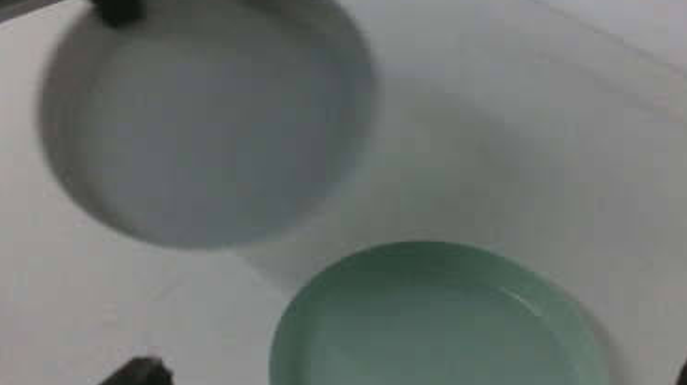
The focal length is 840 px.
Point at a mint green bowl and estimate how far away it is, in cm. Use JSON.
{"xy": [442, 384], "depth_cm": 46.2}
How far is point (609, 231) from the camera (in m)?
0.559
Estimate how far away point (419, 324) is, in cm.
49.3
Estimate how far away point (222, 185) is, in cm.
44.3
